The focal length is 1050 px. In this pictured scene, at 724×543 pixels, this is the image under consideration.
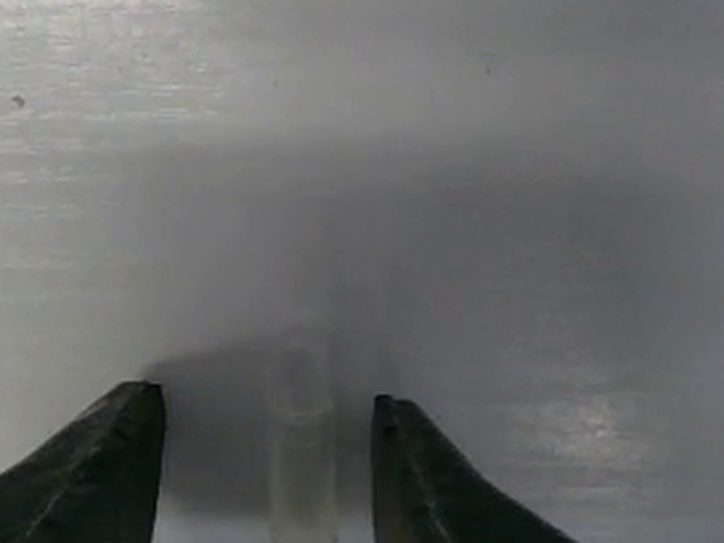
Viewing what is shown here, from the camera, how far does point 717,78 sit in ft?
0.462

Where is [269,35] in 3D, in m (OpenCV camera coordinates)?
(-0.012, -0.031, 0.137)

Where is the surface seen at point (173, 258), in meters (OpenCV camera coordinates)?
(-0.026, -0.002, 0.145)

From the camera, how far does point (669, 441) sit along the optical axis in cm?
15.5

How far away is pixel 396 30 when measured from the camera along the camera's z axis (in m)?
0.137

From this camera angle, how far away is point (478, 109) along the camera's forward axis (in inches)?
5.54

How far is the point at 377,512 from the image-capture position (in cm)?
14.1

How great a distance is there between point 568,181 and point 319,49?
0.038 meters

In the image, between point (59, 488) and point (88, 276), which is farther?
point (88, 276)

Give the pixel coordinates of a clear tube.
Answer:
(303, 448)

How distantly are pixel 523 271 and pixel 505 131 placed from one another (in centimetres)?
2.0

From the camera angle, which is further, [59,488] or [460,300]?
[460,300]

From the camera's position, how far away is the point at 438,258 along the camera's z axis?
14.6 cm

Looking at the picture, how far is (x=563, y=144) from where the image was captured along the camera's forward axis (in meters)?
0.143

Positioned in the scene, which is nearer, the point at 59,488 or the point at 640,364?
the point at 59,488

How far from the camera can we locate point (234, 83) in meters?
0.138

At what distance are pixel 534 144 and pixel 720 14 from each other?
0.029 meters

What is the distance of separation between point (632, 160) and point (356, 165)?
0.037 m
